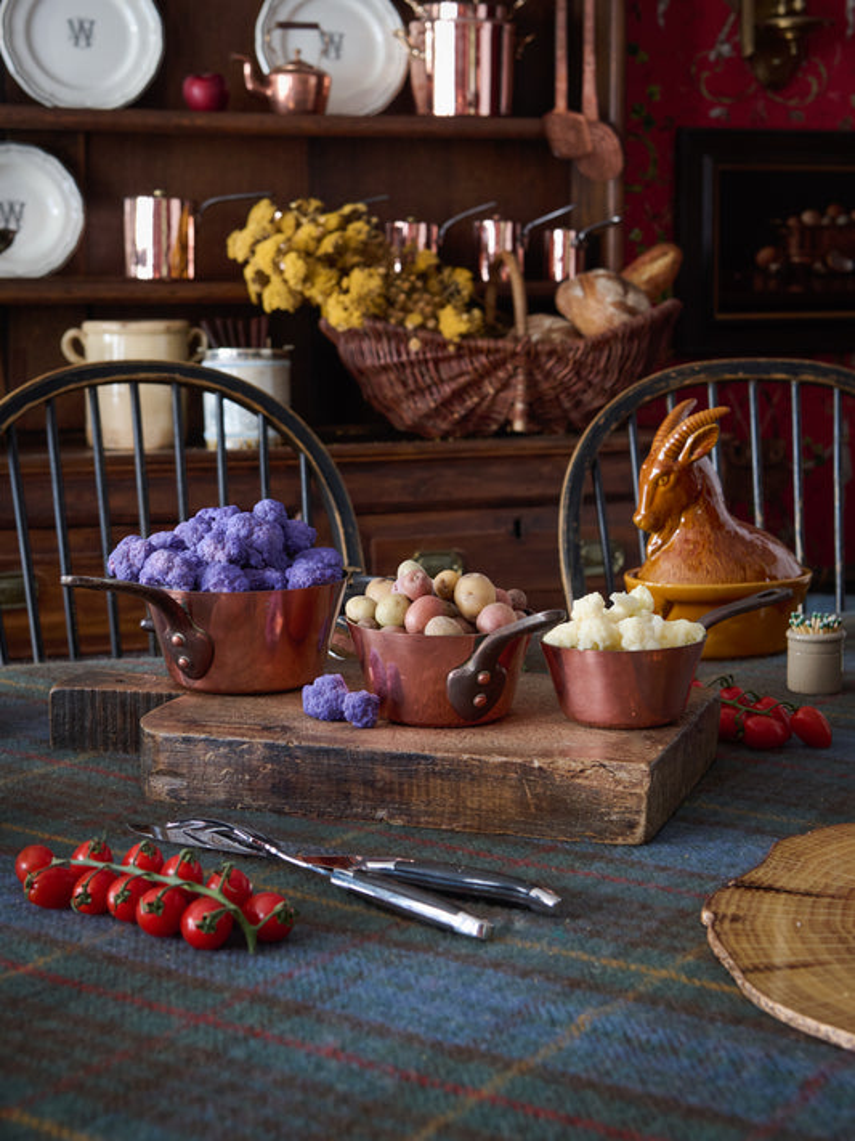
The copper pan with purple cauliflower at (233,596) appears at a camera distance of 140 cm.
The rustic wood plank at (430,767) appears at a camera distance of 128 cm.
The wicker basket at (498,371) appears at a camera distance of 296 cm.
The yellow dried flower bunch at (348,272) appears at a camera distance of 301 cm.
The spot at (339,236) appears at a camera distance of 296 cm.
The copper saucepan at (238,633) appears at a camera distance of 141 cm.
